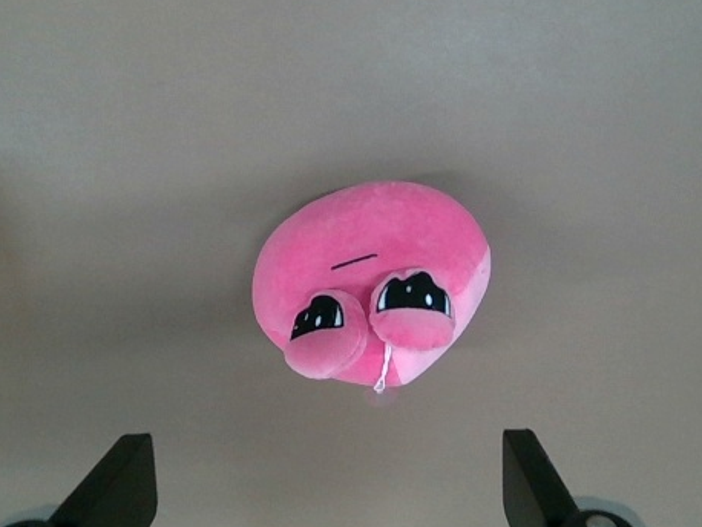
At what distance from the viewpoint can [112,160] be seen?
54.5cm

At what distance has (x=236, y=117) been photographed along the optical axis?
52.5 cm

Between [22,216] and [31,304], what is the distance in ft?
0.287

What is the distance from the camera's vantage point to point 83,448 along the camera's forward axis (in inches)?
24.82

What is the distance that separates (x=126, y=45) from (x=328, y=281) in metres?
0.290

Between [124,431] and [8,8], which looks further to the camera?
[124,431]

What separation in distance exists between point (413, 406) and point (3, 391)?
41.7 centimetres

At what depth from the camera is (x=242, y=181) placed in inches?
21.29

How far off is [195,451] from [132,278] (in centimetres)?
19.0

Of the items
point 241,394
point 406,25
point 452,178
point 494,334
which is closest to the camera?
point 406,25

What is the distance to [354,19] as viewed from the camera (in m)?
0.494

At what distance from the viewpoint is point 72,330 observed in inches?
23.43

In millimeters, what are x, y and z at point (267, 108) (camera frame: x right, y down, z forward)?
(-74, -138, 521)

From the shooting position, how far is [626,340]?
1.805 feet

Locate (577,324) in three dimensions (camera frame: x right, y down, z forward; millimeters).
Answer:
(211, 56, 550)

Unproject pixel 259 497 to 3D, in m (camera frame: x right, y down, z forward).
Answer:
(-0.094, 0.241, 0.629)

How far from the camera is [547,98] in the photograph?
1.634 ft

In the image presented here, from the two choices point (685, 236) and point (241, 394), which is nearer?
point (685, 236)

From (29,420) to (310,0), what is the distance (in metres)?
0.504

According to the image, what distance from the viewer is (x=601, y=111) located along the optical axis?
0.497 meters

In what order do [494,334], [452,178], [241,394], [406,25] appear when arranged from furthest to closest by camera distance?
1. [241,394]
2. [494,334]
3. [452,178]
4. [406,25]

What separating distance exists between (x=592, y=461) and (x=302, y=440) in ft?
0.942
